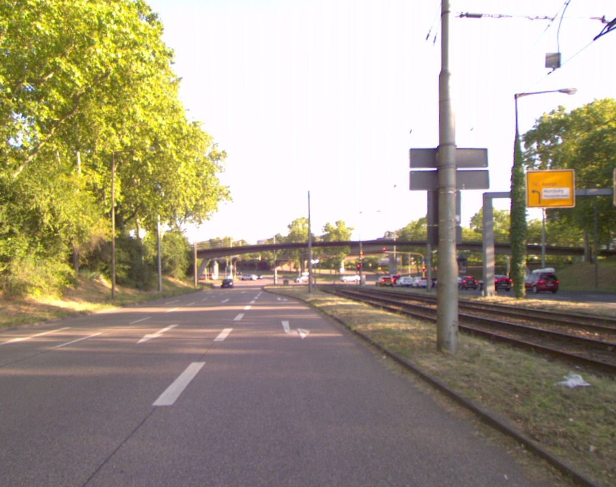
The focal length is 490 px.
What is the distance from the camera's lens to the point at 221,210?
6706 cm

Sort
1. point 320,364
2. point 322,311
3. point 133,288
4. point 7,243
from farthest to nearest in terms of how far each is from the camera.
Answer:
1. point 133,288
2. point 7,243
3. point 322,311
4. point 320,364

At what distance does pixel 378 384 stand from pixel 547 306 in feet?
51.4

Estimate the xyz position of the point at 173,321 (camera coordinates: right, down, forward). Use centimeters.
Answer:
(-544, 310, 1867)

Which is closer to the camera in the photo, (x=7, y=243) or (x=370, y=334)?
(x=370, y=334)

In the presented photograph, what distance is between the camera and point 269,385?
727 cm

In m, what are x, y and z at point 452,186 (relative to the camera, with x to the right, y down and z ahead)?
(2.35, -0.92, 8.43)

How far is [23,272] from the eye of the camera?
2321 centimetres

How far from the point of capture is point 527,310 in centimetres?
2094

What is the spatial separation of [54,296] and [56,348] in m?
15.9

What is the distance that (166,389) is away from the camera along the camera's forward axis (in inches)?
280

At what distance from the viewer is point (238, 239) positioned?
76.0 meters

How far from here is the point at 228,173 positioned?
7149cm

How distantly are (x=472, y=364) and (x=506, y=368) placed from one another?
633 mm

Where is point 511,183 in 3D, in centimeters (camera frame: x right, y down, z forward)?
(957, -277, 2464)

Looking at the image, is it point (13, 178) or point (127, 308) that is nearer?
point (13, 178)

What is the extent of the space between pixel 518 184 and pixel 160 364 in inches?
803

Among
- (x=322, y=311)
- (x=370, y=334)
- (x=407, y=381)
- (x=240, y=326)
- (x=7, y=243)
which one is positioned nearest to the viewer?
(x=407, y=381)

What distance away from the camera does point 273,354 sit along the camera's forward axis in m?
10.1

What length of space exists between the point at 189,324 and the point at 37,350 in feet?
21.0

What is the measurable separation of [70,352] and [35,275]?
636 inches

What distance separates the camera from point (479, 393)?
5973 mm

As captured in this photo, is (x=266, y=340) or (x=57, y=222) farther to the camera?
(x=57, y=222)
